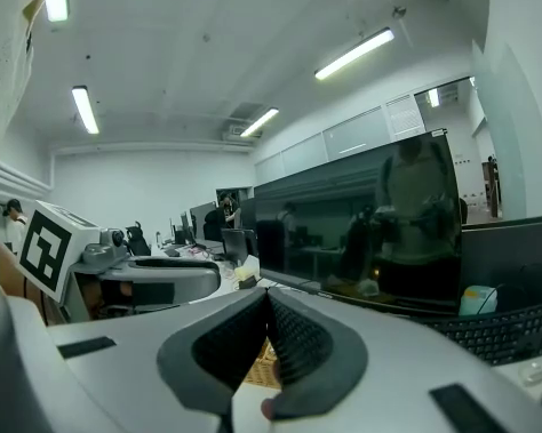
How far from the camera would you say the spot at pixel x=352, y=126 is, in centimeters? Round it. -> Close to 245cm.
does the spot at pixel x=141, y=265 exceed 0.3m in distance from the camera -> No.
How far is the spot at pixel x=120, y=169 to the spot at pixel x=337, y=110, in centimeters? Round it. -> approx 460cm
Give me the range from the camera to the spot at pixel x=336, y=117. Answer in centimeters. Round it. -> Maybe 259cm.
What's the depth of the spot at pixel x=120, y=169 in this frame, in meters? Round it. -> It's about 3.01m away.
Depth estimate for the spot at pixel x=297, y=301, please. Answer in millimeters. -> Depth: 86mm.
